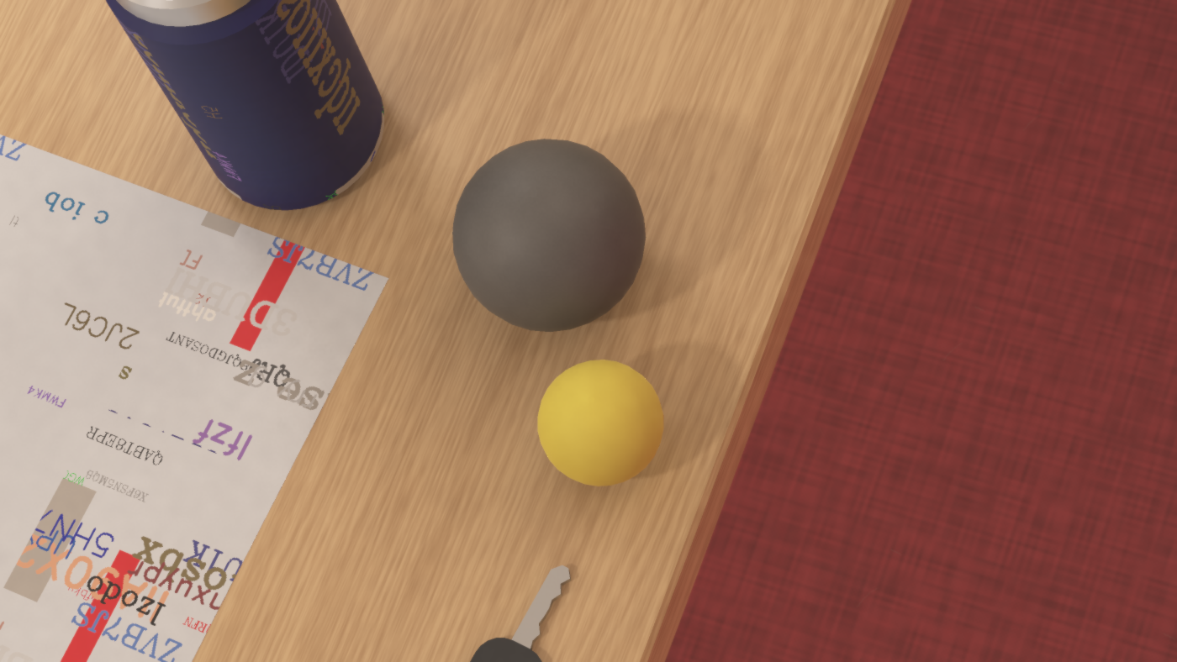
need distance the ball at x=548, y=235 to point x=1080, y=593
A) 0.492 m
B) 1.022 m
B) 1.022 m
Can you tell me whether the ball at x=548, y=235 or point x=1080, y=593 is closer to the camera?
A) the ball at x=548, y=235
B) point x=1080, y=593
A) the ball at x=548, y=235
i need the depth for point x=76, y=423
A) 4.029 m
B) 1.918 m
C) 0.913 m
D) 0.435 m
C) 0.913 m
